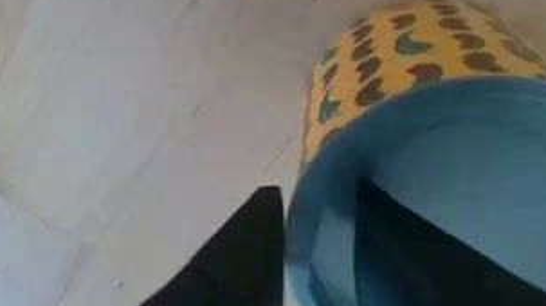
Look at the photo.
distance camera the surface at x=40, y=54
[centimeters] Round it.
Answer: Around 15 cm
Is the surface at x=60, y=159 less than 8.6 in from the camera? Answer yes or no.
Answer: Yes
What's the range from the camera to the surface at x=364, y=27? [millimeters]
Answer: Around 135 mm
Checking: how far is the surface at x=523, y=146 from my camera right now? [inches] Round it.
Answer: Around 4 in
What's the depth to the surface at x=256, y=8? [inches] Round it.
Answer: Around 6 in
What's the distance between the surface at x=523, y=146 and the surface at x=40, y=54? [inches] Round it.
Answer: Around 5 in
